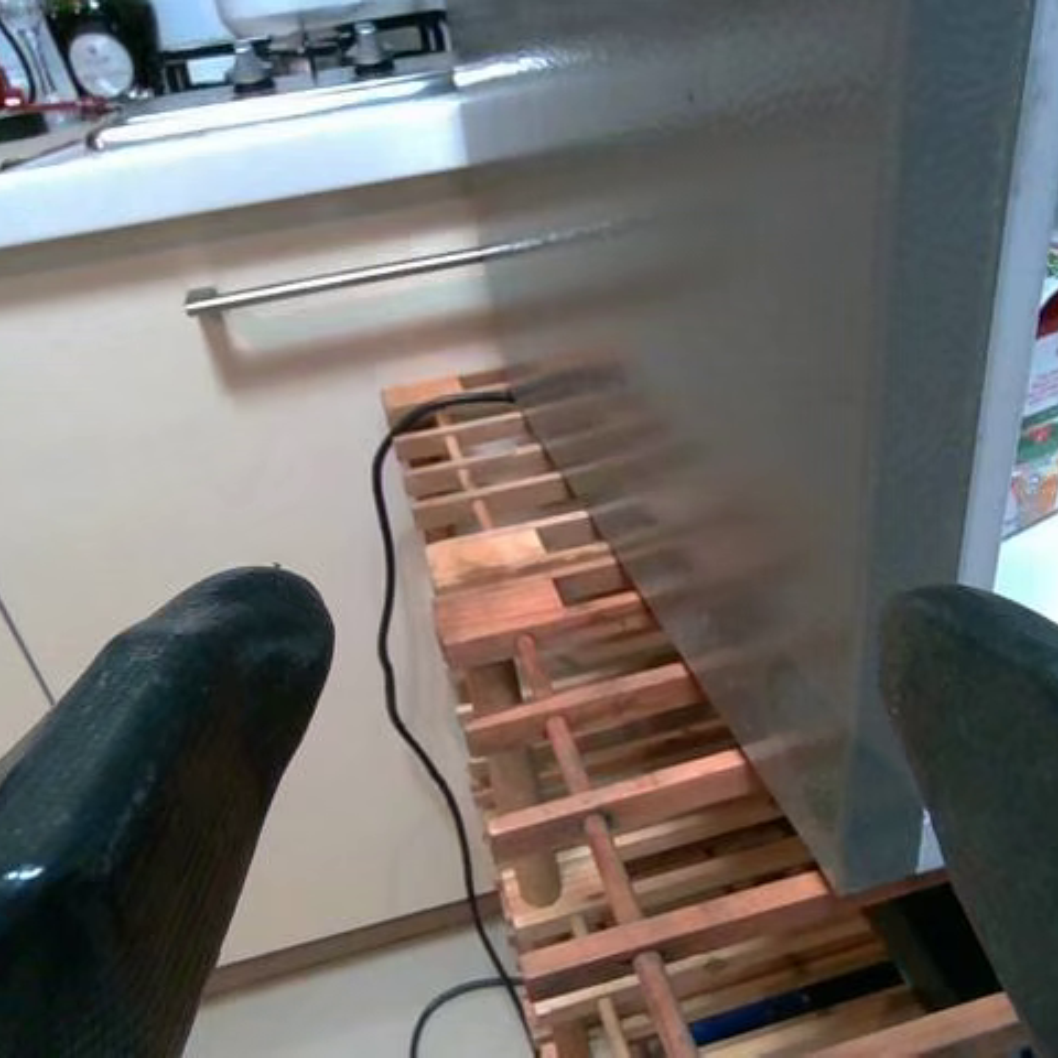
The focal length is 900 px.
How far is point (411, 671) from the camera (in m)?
0.691
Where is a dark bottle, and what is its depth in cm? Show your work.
Location: (109, 38)
Opposite edges: (60, 49), (157, 49)
Apparent size = 157 - 60 = 97 px
Physical size ~ 8.6 cm
Depth = focal length * physical size / apparent size = 900 * 8.6 / 97 = 79.8 cm
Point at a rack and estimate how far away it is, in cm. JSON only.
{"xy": [609, 810], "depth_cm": 27.6}
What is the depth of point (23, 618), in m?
0.609
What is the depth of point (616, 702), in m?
0.317
